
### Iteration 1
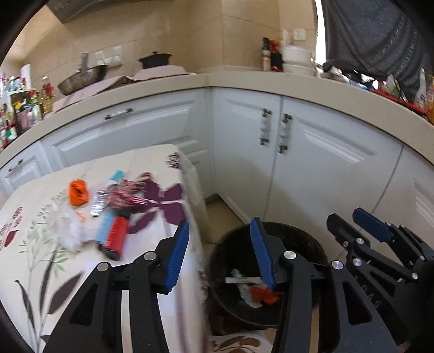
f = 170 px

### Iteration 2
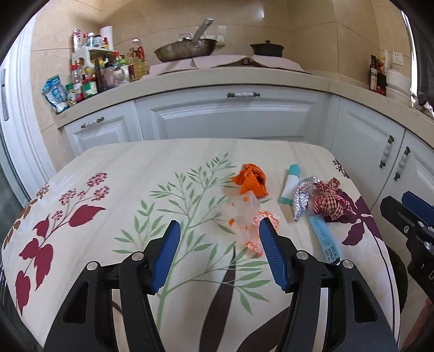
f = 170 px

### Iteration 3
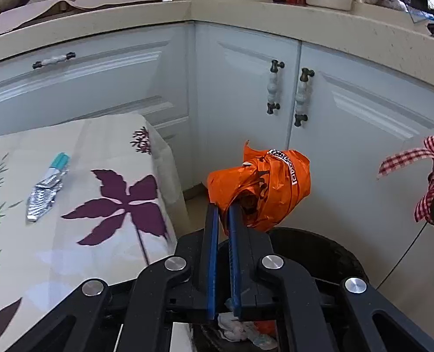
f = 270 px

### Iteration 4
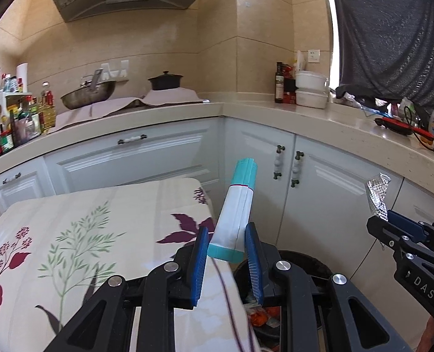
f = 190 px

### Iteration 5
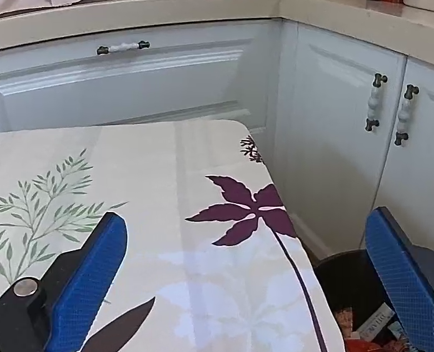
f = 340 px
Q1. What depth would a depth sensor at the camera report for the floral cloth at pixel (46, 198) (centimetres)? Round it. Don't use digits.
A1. thirty-seven centimetres

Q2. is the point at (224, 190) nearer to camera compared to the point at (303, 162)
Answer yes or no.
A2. yes

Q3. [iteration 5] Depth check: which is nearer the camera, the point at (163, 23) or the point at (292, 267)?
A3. the point at (292, 267)

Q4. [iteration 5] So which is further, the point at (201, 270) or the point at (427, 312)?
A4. the point at (201, 270)

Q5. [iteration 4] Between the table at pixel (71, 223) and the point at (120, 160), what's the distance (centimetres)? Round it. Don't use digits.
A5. thirty-nine centimetres

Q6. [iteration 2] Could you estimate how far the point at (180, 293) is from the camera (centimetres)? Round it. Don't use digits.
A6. twelve centimetres

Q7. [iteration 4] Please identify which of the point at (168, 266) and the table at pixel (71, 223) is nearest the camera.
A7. the point at (168, 266)

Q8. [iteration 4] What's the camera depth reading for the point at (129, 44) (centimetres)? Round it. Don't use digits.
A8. ninety centimetres

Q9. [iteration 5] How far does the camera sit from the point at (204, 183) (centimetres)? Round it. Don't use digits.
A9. forty centimetres

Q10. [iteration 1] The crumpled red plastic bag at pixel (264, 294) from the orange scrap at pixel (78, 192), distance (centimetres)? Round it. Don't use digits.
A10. forty-seven centimetres

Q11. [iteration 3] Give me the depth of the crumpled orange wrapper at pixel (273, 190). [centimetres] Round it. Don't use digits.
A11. eleven centimetres

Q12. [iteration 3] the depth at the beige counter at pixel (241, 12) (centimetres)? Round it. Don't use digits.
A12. forty-nine centimetres

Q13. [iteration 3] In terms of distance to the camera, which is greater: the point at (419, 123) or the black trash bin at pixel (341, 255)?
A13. the black trash bin at pixel (341, 255)

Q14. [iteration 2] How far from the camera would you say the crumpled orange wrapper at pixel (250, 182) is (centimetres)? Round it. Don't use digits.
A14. twenty centimetres

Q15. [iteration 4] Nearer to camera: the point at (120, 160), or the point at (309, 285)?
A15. the point at (309, 285)

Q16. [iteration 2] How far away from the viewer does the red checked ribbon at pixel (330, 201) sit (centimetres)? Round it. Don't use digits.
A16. sixteen centimetres

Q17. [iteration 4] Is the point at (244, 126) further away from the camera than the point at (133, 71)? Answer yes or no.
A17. no

